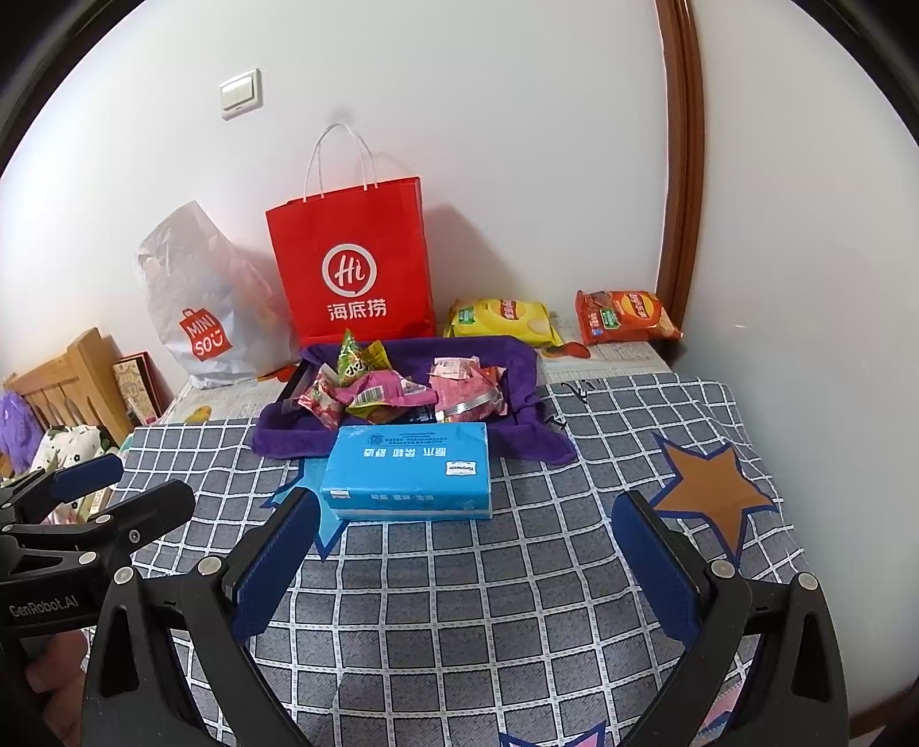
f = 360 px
Query: Any idea how wide the blue tissue pack is? Give it in inches. Just the number.
Result: 3.7
Query: How much distance lies between the white plastic bag at <218, 315> and the grey checked cloth at <441, 634>, point to point? Give it in inches. Just the number.
Result: 20.8
Query: Depth-wise, which is further back, the yellow chip bag at <524, 320> or the grey checked cloth?
Result: yellow chip bag
Query: Where along the depth axis is the white plastic bag at <218, 315>, counting from the camera? Give it in inches. Just the number.
Result: 17.6
